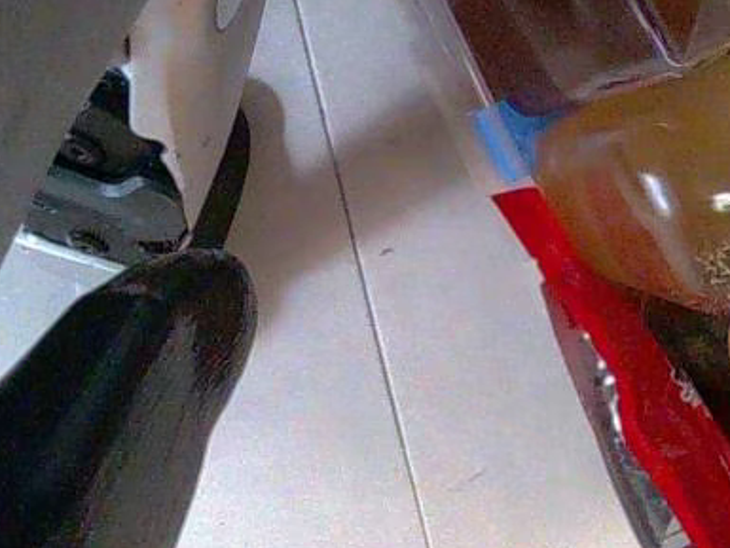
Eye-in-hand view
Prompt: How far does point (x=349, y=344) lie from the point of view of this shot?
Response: ~58.9 cm.

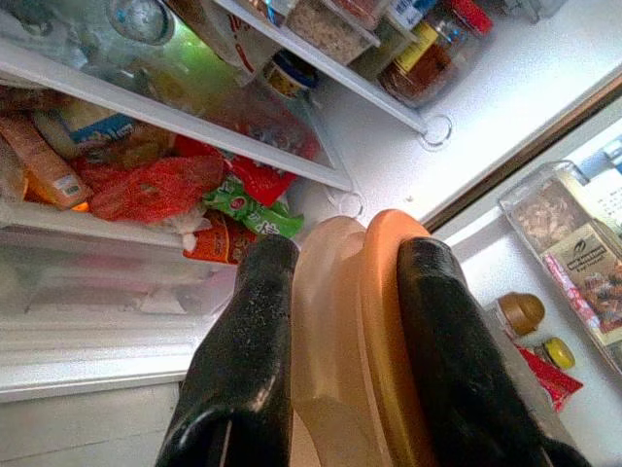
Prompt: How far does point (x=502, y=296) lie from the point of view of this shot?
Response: ~47.3 cm.

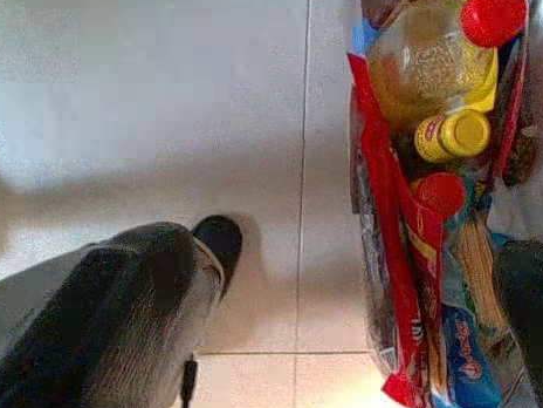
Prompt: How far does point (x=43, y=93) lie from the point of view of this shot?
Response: ~62.8 cm.

